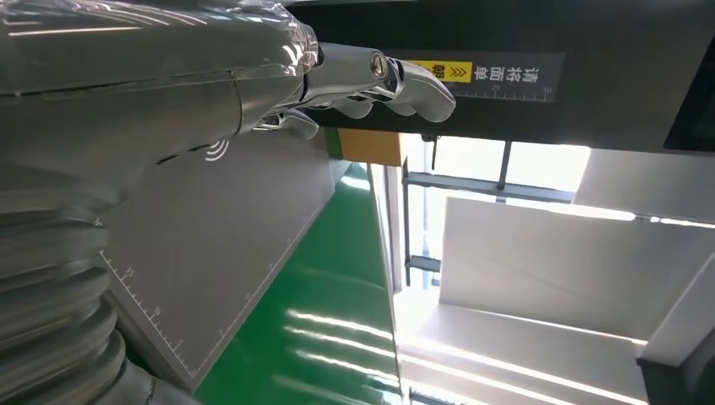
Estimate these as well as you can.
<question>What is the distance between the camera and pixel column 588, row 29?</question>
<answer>294 mm</answer>
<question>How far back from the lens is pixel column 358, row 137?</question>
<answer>565 mm</answer>
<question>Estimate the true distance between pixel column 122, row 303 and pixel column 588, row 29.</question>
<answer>415 mm</answer>
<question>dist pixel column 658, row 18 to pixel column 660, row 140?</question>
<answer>105 mm</answer>
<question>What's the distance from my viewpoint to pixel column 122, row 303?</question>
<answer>255 mm</answer>
